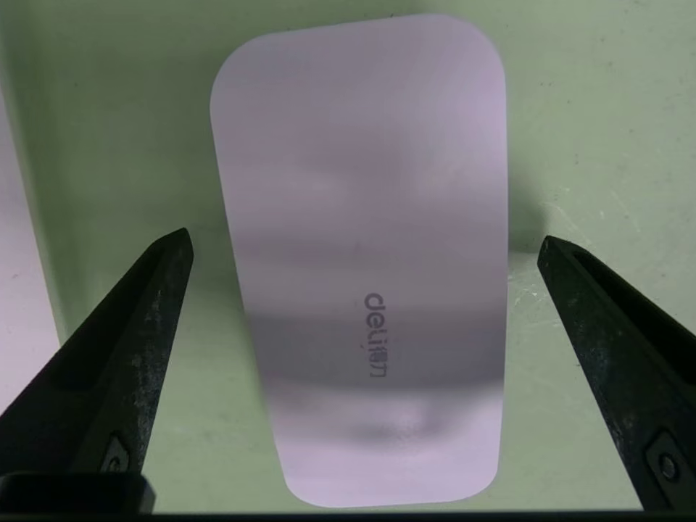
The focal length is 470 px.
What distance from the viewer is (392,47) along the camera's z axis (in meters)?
0.093

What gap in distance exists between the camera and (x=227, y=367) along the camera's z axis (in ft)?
0.491

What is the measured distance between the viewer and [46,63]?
4.60 inches

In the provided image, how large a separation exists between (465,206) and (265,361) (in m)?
0.059

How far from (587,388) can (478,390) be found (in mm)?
59

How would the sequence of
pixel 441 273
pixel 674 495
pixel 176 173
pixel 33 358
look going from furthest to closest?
pixel 33 358
pixel 176 173
pixel 441 273
pixel 674 495

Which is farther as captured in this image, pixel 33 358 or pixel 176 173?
pixel 33 358

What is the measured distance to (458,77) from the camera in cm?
9.5

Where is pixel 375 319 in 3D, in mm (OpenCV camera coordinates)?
(6, 13, 108)

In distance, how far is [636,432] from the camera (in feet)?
0.284

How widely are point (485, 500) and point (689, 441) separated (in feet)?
0.376

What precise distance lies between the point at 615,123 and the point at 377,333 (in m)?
0.083

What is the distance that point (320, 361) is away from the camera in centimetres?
11.2

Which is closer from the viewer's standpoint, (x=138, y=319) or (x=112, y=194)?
(x=138, y=319)

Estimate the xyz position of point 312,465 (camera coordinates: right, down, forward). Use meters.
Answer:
(-0.010, 0.056, 0.128)

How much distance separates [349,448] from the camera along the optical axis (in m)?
0.124

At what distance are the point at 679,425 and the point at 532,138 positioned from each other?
0.077 metres

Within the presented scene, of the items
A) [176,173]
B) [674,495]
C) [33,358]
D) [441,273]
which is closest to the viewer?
[674,495]

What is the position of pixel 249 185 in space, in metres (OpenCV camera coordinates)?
(-0.021, -0.016, 0.100)

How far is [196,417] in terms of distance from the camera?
15.7 cm

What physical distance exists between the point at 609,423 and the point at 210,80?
0.121 m

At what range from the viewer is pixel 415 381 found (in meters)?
0.114
